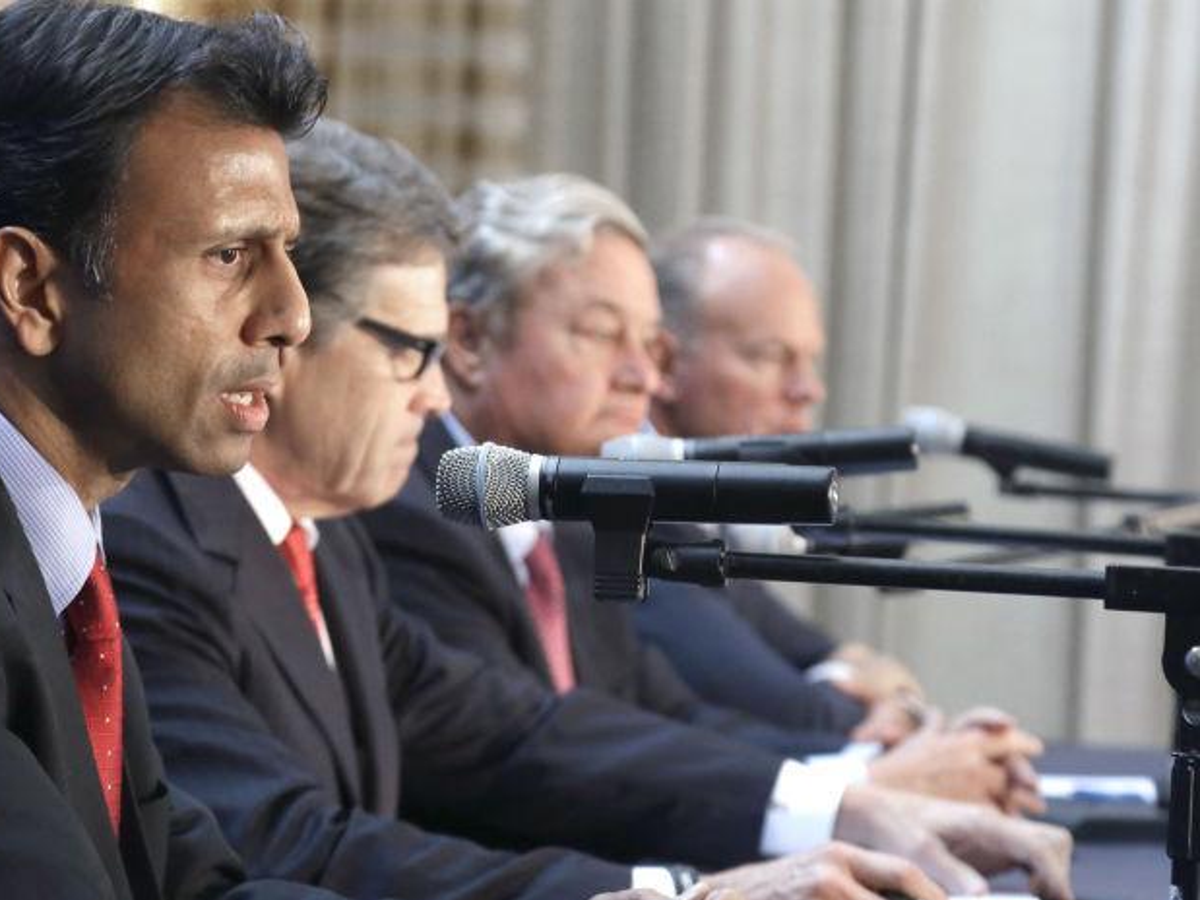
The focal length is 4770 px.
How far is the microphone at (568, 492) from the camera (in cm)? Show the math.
Edge pixels: (433, 487), (836, 485)
Physical size across the view ≈ 27.6 cm
Apparent size = √((836 - 433)² + (487 - 485)²) = 403 px
Distance = focal length · physical size / apparent size = 4770 · 27.6 / 403 = 326.7 cm
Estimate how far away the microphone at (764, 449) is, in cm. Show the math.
Edge pixels: (602, 457), (918, 451)
Physical size across the view ≈ 32.3 cm
Apparent size = √((918 - 602)² + (457 - 451)²) = 316 px
Distance = focal length · physical size / apparent size = 4770 · 32.3 / 316 = 487.6 cm
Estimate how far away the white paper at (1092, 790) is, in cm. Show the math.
Edge pixels: (1039, 786), (1159, 791)
Physical size across the view ≈ 17.8 cm
Apparent size = √((1159 - 1039)² + (791 - 786)²) = 120 px
Distance = focal length · physical size / apparent size = 4770 · 17.8 / 120 = 707.5 cm
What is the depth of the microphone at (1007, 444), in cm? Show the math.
Edge pixels: (900, 424), (1109, 478)
Physical size across the view ≈ 27.6 cm
Apparent size = √((1109 - 900)² + (478 - 424)²) = 216 px
Distance = focal length · physical size / apparent size = 4770 · 27.6 / 216 = 609.5 cm
